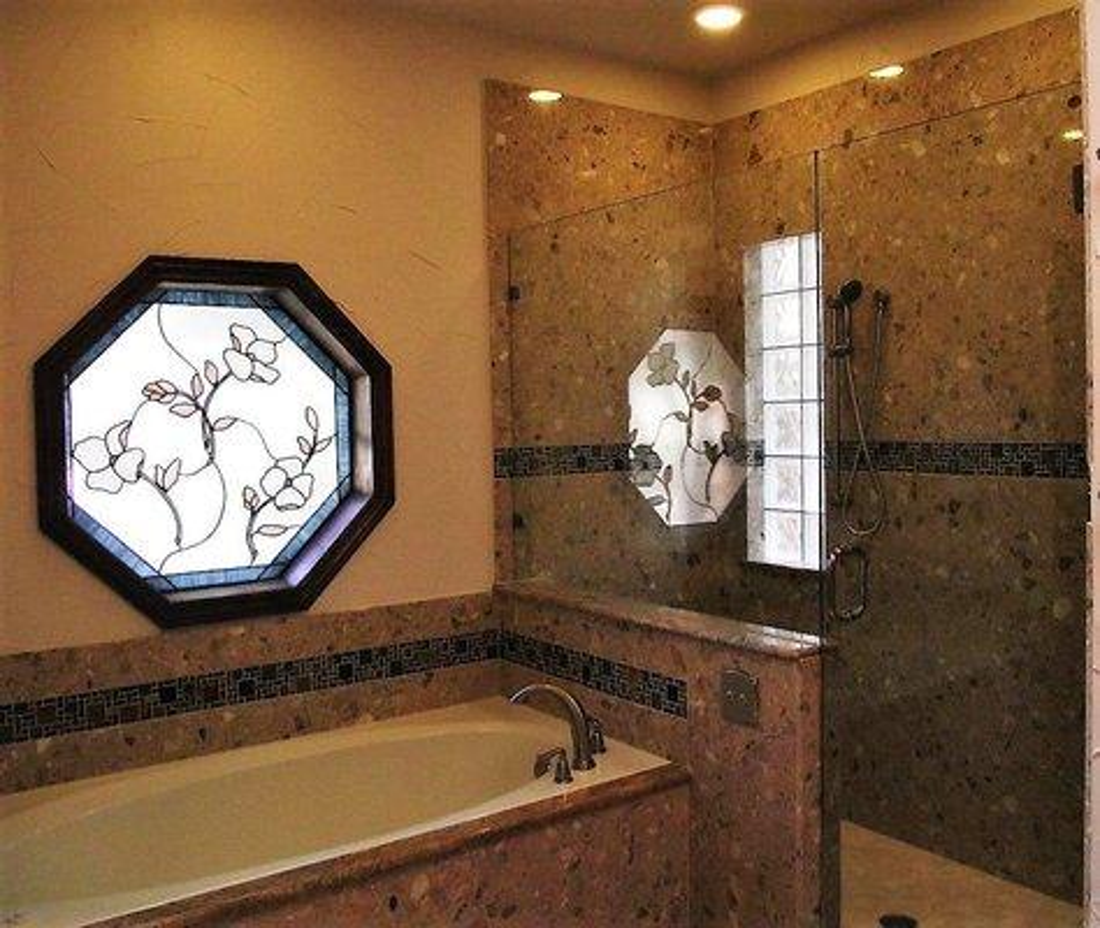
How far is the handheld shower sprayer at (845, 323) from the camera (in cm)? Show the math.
Opposite edges: (849, 279), (836, 358)
Actual size ≈ 23.1 cm
Apparent size = sqrt((849 - 836)^2 + (358 - 279)^2) = 80 px
Focal length ≈ 1060 px
Distance from the camera = focal length * actual size / apparent size = 1060 * 23.1 / 80 = 306.1 cm
